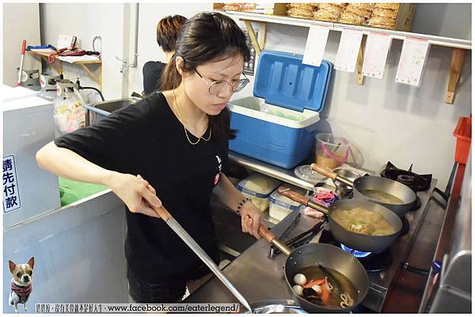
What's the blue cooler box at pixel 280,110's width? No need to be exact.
Around 2 ft

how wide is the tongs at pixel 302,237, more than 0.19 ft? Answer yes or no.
No

